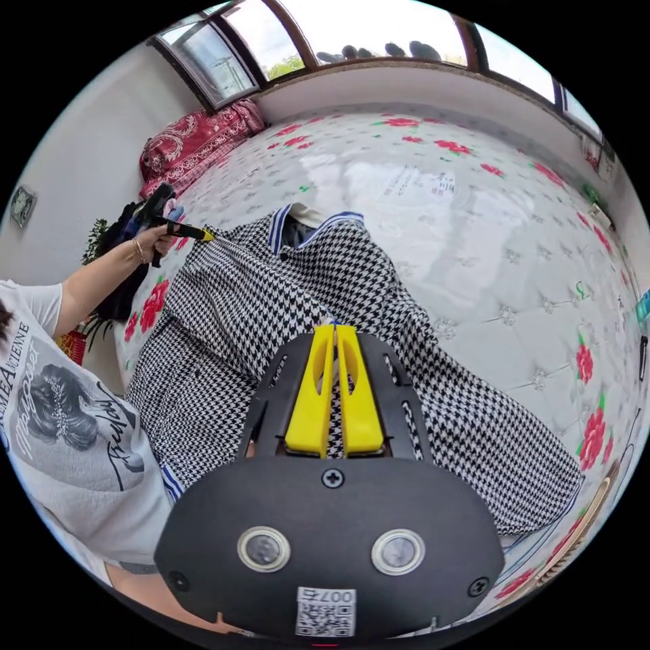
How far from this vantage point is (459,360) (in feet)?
0.678

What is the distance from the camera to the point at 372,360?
0.299 ft

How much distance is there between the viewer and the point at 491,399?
160 mm

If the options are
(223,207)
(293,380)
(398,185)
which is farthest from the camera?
(223,207)

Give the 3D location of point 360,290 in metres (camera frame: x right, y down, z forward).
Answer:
(0.041, -0.053, 0.232)

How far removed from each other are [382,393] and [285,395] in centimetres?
4.0

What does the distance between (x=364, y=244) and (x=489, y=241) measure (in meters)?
0.241

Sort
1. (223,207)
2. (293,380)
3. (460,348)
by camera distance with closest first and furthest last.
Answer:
(293,380) < (460,348) < (223,207)

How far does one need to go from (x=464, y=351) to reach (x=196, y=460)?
1.396 ft

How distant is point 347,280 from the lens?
24.3 centimetres

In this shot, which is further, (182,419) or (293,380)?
(182,419)

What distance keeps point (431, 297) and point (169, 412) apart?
0.484 m

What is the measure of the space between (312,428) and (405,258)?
289 mm

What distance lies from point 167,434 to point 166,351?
16.7cm

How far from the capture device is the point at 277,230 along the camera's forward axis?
0.328m

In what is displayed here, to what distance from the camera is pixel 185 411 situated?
10.12 inches

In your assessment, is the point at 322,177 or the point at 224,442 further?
the point at 322,177

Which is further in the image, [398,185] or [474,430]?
[398,185]

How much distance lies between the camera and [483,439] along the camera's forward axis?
14.7 centimetres

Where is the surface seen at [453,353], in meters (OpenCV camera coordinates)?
(0.160, 0.027, 0.212)

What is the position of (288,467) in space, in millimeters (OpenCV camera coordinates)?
(-11, 39, 47)

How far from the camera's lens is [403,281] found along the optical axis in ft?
0.866

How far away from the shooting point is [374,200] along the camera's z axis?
0.335m
